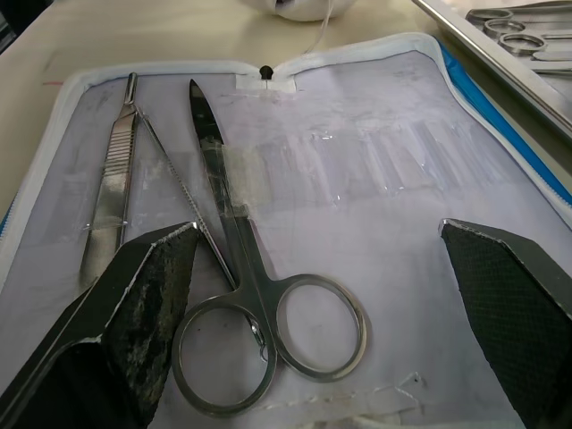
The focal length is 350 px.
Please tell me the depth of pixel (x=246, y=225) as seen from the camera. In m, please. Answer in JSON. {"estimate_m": 0.107}
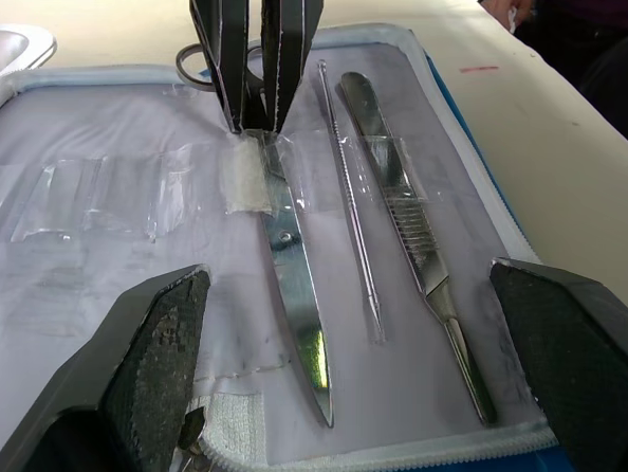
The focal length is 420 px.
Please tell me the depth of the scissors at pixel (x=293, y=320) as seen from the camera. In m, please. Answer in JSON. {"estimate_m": 0.096}
